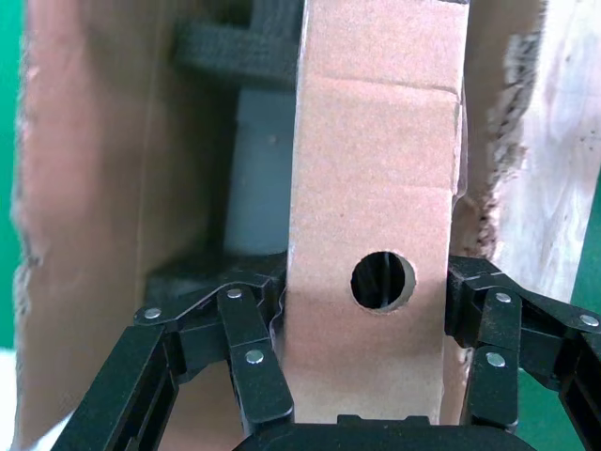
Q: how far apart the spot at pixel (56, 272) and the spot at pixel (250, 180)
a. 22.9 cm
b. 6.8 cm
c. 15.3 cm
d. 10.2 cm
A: a
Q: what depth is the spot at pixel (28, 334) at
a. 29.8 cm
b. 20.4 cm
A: a
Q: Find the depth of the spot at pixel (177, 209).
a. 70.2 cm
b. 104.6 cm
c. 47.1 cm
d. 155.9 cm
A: c
